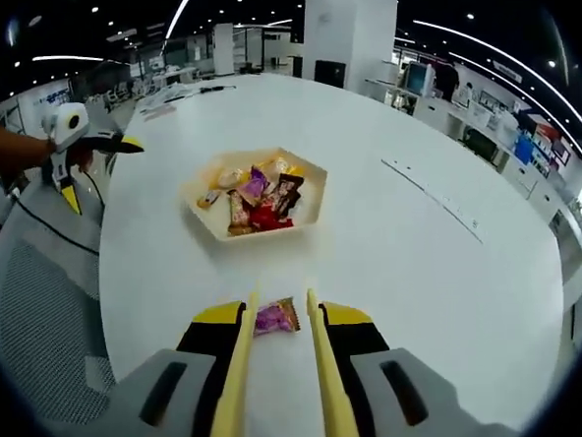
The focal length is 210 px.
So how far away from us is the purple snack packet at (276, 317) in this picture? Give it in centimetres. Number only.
18.1
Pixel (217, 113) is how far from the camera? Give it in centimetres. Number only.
63.1
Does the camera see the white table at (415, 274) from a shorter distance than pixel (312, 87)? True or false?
true
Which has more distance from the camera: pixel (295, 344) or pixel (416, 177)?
pixel (416, 177)
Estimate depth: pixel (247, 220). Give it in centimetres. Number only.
25.9
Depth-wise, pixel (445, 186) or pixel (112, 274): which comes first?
pixel (112, 274)
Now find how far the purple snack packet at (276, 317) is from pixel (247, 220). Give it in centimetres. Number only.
12.6
